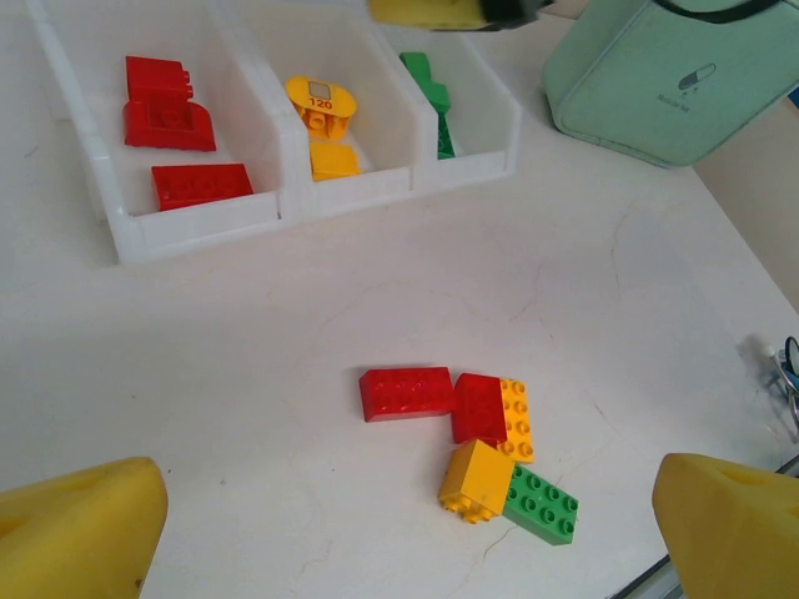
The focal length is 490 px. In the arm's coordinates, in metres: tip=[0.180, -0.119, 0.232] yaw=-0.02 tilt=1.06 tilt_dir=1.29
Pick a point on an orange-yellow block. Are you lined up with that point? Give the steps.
Orange-yellow block: at (476, 486)
Going straight down, the gripper lands at: (241, 561)
Gap right in the image ≈ 0.134 m
Gap up in the image ≈ 0.044 m
Image right, in the arm's axes = (cos(yaw), sin(yaw)) = (cos(-0.02), sin(-0.02)) = (1.000, -0.020)
Image up, in the arm's axes = (-sin(yaw), cos(yaw)) = (0.020, 1.000)
Move = gap right * image right + gap up * image up = 0.134 * (1.000, -0.020) + 0.044 * (0.020, 1.000) = (0.135, 0.041) m
Target = tip + move = (0.180, -0.119) + (0.135, 0.041) = (0.315, -0.078) m
Length of the move = sqrt(0.135^2 + 0.041^2) = 0.141 m
Lined up (within 0.02 m)? 0.141 >= 0.02, so no
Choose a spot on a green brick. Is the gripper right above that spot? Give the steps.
Green brick: at (537, 504)
Going straight down, the gripper lands at: (241, 561)
Gap right in the image ≈ 0.186 m
Gap up in the image ≈ 0.037 m
Image right, in the arm's axes = (cos(yaw), sin(yaw)) = (cos(-0.02), sin(-0.02)) = (1.000, -0.020)
Image up, in the arm's axes = (-sin(yaw), cos(yaw)) = (0.020, 1.000)
Move = gap right * image right + gap up * image up = 0.186 * (1.000, -0.020) + 0.037 * (0.020, 1.000) = (0.187, 0.033) m
Target = tip + move = (0.180, -0.119) + (0.187, 0.033) = (0.367, -0.086) m
Length of the move = sqrt(0.187^2 + 0.033^2) = 0.190 m
Lined up (within 0.02 m)? 0.190 >= 0.02, so no
